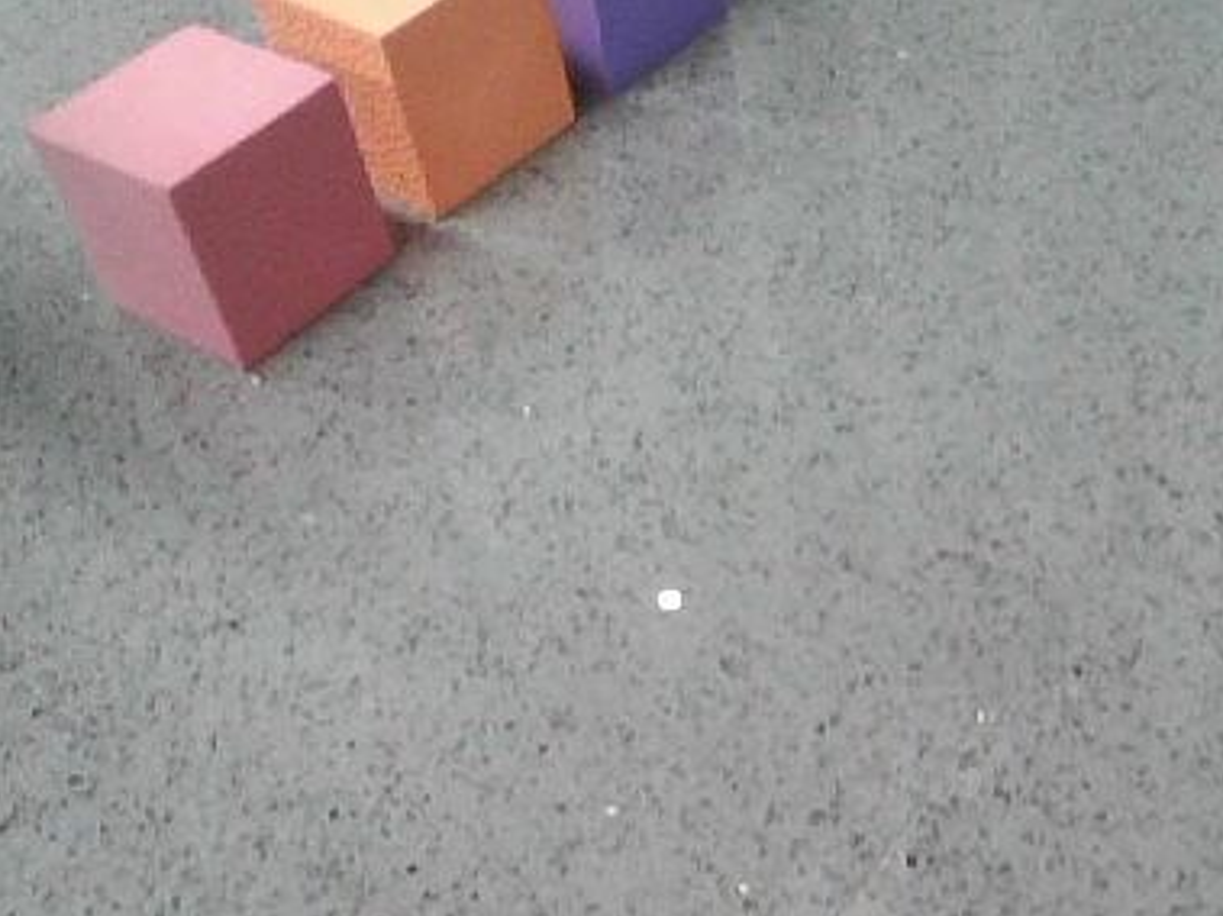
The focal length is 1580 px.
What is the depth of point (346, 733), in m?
0.355
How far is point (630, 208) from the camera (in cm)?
47.3
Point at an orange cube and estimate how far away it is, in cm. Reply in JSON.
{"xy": [414, 1], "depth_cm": 44.2}
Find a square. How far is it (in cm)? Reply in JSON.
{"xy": [204, 166], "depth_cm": 40.1}
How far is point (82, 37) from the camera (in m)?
0.568
